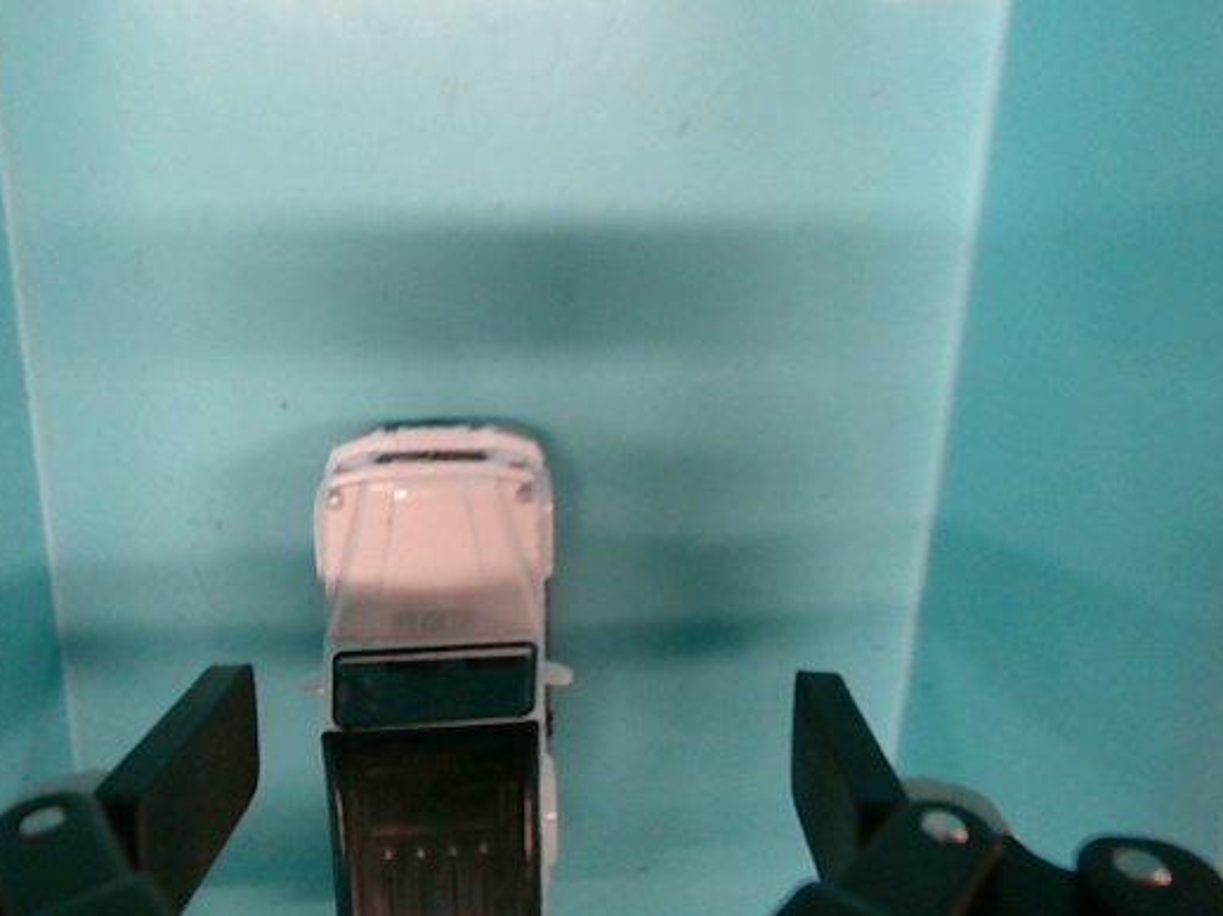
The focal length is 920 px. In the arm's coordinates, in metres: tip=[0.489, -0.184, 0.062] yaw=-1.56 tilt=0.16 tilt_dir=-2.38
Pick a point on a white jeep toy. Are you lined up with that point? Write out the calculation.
White jeep toy: at (433, 605)
Going straight down, the gripper lands at: (525, 614)
Gap right in the picture ≈ -0.019 m
Gap up in the picture ≈ 0.003 m
Picture right, in the arm's axes = (cos(yaw), sin(yaw)) = (cos(-1.56), sin(-1.56)) = (0.011, -1.000)
Picture up, in the arm's axes = (-sin(yaw), cos(yaw)) = (1.000, 0.011)
Move = gap right · picture right + gap up · picture up = -0.019 · (0.011, -1.000) + 0.003 · (1.000, 0.011) = (0.003, 0.019) m
Target = tip + move = (0.489, -0.184) + (0.003, 0.019) = (0.492, -0.165) m
Length of the move = √(0.003² + 0.019²) = 0.019 m
Lined up (within 0.02 m)? 0.019 < 0.02, so yes
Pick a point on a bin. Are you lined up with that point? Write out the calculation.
Bin: at (1063, 265)
Going straight down, the gripper lands at: (525, 614)
Gap right in the picture ≈ 0.113 m
Gap up in the picture ≈ 0.071 m
Picture right, in the arm's axes = (cos(yaw), sin(yaw)) = (cos(-1.56), sin(-1.56)) = (0.011, -1.000)
Picture up, in the arm's axes = (-sin(yaw), cos(yaw)) = (1.000, 0.011)
Move = gap right · picture right + gap up · picture up = 0.113 · (0.011, -1.000) + 0.071 · (1.000, 0.011) = (0.072, -0.112) m
Target = tip + move = (0.489, -0.184) + (0.072, -0.112) = (0.561, -0.296) m
Length of the move = √(0.072² + (-0.112)²) = 0.133 m
Lined up (within 0.02 m)? 0.133 ≥ 0.02, so no
